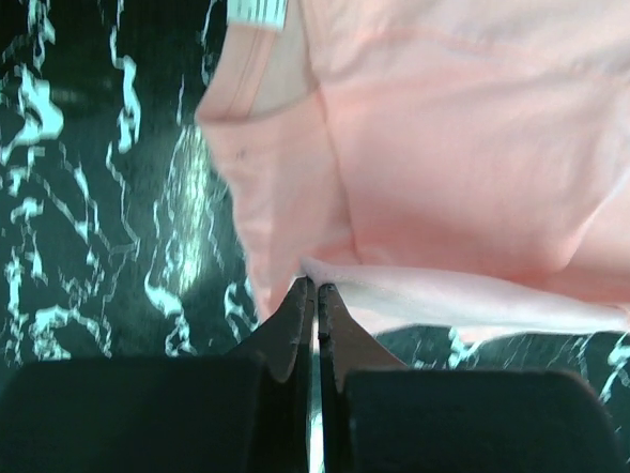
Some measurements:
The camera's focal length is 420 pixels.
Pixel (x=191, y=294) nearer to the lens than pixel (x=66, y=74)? no
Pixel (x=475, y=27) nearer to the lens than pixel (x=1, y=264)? yes
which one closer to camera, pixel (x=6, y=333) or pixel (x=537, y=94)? pixel (x=537, y=94)
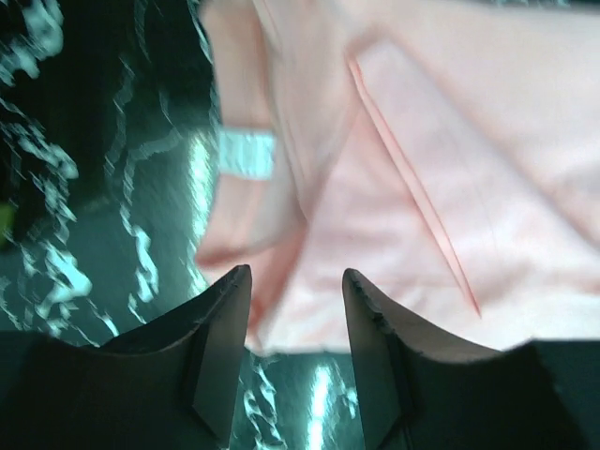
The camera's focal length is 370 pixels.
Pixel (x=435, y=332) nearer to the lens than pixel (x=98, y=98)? yes
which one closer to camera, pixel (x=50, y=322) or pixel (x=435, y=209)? pixel (x=435, y=209)
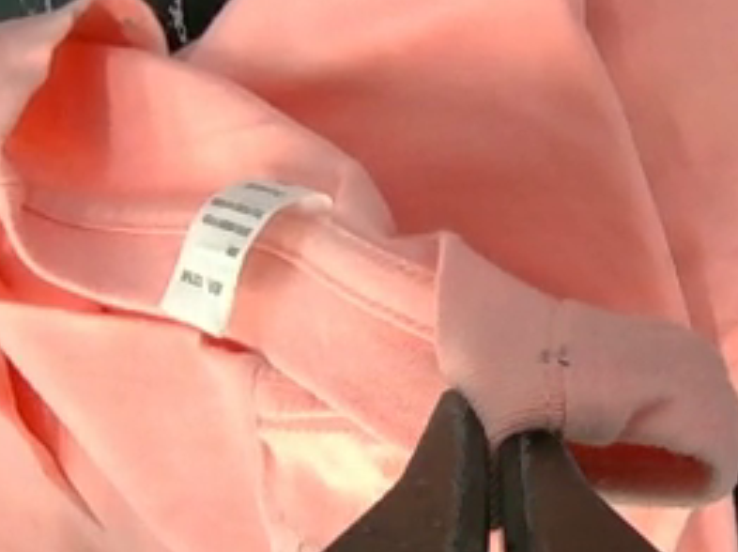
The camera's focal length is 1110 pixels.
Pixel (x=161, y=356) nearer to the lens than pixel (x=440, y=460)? no
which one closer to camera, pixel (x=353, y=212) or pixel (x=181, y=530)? pixel (x=353, y=212)
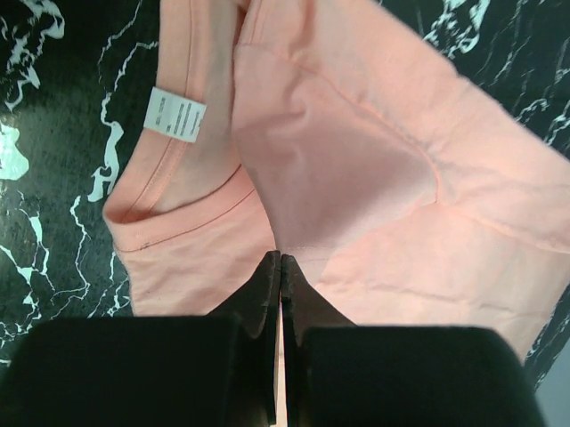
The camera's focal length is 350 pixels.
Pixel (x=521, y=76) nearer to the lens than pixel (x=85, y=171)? no
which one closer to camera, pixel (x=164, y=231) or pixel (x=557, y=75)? pixel (x=164, y=231)
